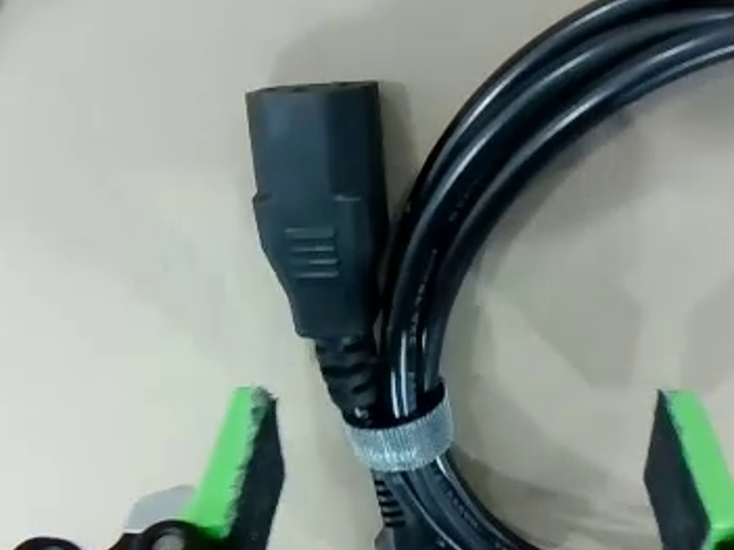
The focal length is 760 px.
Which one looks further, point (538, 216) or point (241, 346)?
point (241, 346)

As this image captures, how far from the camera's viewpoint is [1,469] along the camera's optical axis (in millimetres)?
203

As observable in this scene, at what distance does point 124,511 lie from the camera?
20.0cm

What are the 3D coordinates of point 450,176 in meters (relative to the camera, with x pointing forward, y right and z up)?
(0.125, 0.014, 0.017)

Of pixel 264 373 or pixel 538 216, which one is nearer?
pixel 538 216

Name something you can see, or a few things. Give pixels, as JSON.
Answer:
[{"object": "grey band", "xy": [396, 444]}]

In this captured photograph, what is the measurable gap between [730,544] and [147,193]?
0.406ft

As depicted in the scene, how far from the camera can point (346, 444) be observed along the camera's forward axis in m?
0.172

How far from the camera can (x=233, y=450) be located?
11.7cm

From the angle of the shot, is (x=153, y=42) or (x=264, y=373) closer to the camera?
(x=153, y=42)

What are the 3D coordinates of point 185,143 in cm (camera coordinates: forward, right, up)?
(14.3, -3.6, 2.5)

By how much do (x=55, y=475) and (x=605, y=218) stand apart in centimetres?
16.3

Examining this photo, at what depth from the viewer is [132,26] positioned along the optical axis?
13.3 cm

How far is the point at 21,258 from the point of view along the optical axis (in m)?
0.164

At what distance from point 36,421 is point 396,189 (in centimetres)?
12.1

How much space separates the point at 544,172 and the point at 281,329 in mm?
64

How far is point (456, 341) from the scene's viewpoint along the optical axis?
6.02 inches

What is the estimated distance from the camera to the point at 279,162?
12.5cm
